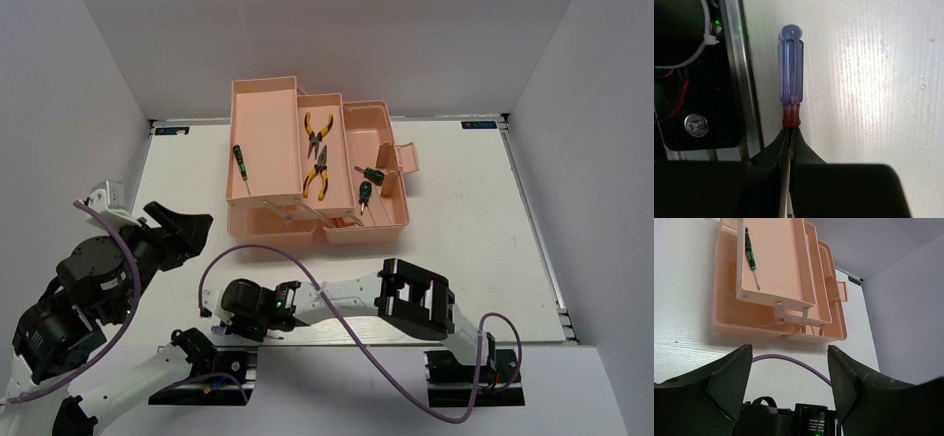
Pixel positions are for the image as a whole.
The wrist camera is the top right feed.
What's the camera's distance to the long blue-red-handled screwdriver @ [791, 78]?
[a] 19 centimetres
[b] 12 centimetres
[b] 12 centimetres
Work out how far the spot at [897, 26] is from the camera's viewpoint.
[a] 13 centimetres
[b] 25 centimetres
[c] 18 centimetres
[a] 13 centimetres
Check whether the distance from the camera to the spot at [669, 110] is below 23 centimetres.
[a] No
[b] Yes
[b] Yes
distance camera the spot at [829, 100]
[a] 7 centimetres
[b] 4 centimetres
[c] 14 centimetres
[c] 14 centimetres
